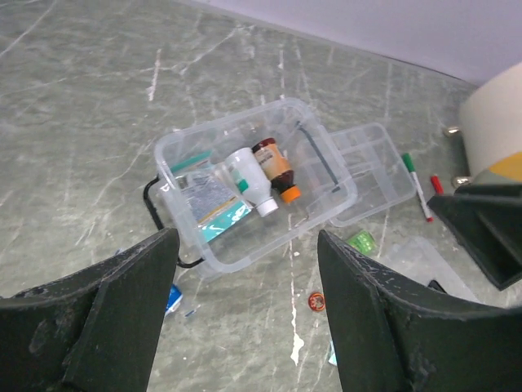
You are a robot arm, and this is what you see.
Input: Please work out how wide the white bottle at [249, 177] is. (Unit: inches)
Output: Just about 1.7 inches.
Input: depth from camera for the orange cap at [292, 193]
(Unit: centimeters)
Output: 48.1 centimeters from the camera.
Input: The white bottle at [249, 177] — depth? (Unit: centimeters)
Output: Its depth is about 45.6 centimeters.
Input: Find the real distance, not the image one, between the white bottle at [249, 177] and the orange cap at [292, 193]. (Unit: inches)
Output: They're about 2.9 inches apart.
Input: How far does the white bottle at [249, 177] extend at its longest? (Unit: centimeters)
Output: Around 10.0 centimeters long.
